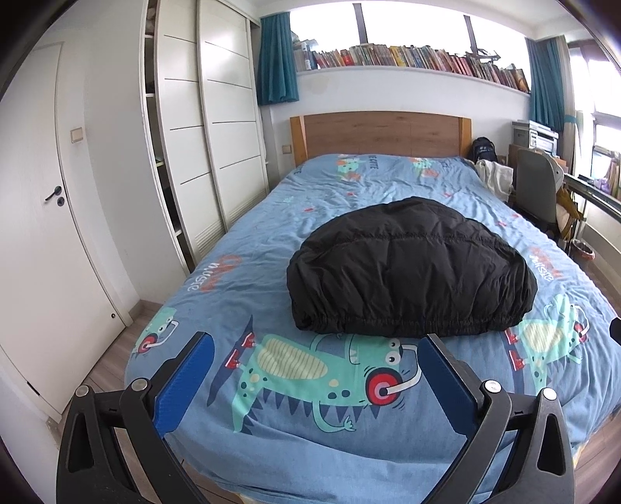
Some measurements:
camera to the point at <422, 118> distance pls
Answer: 1550 millimetres.
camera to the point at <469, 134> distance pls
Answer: 1477 millimetres.
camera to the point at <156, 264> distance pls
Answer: 1068 millimetres.
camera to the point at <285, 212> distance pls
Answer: 1070 millimetres.
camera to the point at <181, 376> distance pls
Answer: 77 millimetres.
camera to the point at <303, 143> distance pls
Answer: 1882 millimetres.
